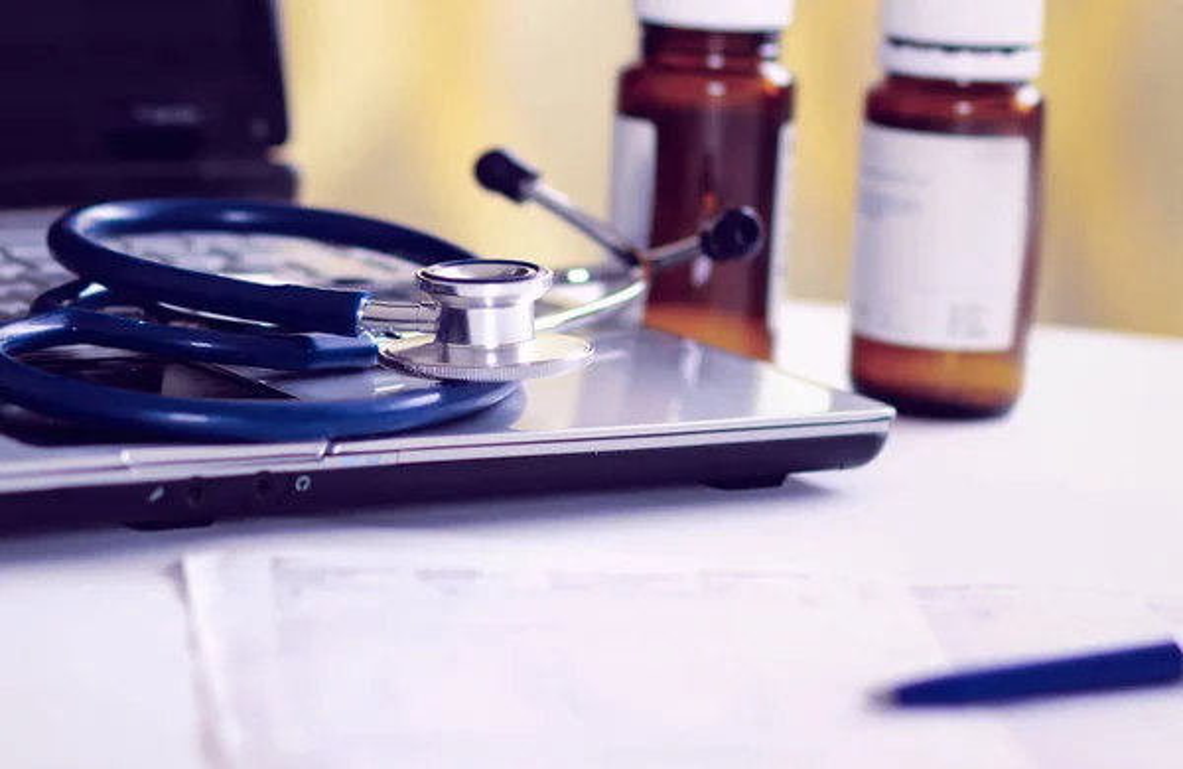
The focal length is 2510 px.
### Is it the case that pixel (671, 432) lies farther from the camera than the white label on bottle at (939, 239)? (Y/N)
N

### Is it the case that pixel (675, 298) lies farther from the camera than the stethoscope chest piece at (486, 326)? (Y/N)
Y

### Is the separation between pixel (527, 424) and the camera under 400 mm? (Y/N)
N

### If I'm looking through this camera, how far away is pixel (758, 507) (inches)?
22.6

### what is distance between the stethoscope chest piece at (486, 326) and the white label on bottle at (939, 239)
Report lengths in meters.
0.169

